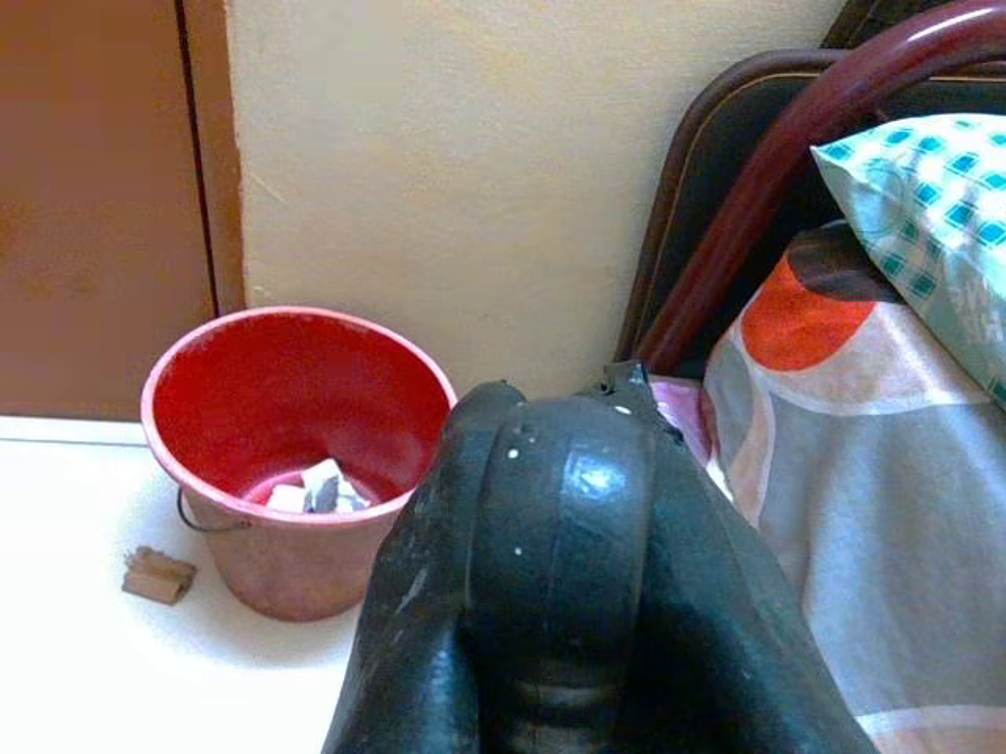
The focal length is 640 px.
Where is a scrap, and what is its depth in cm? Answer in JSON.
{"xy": [159, 575], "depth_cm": 71.9}
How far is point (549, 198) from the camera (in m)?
0.663
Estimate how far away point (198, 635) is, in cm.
70.8
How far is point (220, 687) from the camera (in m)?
0.679
